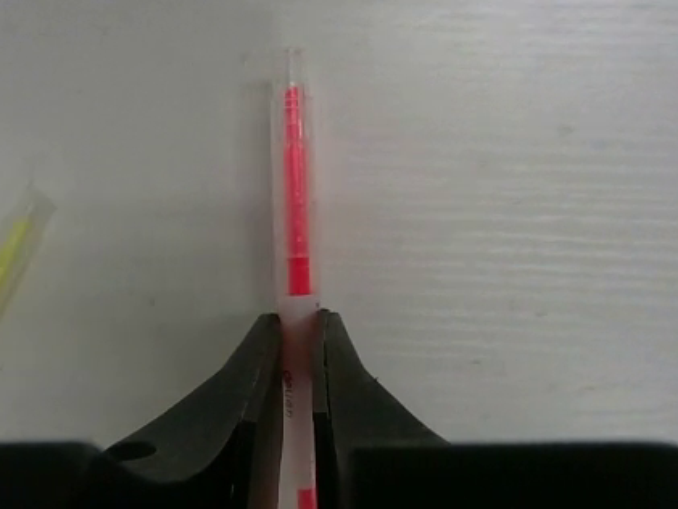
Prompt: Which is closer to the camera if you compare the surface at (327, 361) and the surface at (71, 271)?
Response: surface at (327, 361)

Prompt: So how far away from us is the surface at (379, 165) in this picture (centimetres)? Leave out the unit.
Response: 15.5

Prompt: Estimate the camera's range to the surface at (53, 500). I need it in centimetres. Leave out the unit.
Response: 3.2

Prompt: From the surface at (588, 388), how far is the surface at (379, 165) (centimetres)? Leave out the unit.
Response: 7.9

